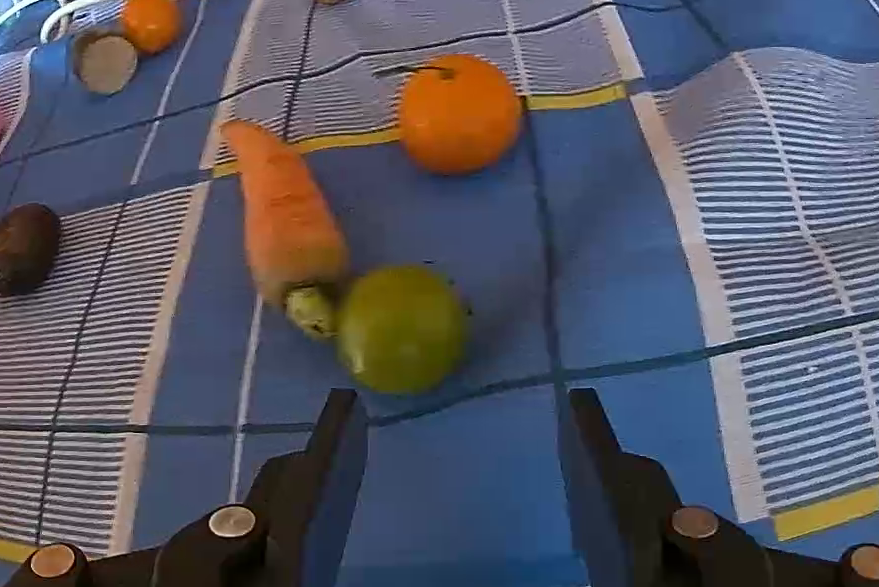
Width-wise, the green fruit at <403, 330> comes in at 3 cm.
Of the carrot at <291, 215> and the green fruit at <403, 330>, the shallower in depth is the green fruit.
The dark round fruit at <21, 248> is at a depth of 21 cm.
